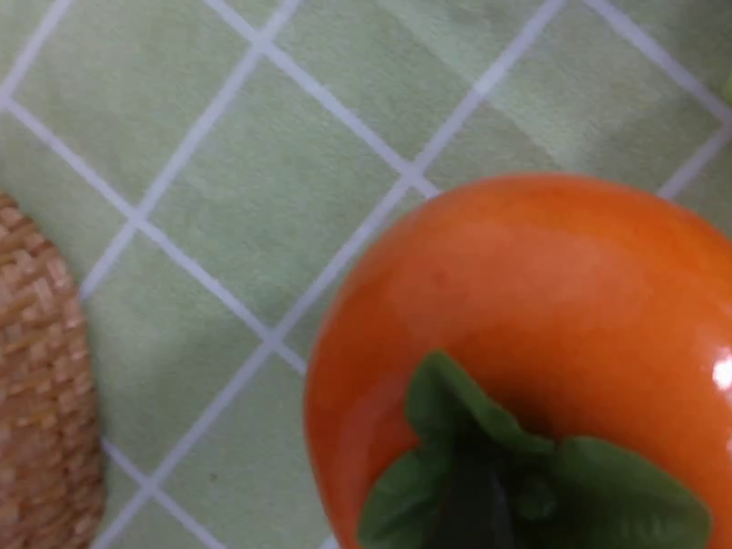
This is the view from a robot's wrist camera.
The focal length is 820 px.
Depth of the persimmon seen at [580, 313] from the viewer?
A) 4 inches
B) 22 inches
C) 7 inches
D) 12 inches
A
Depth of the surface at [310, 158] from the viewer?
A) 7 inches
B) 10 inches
A
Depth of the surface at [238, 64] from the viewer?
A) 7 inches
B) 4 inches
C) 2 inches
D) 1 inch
A
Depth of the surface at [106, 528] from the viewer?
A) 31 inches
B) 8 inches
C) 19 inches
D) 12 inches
B
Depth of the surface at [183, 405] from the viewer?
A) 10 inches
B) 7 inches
B
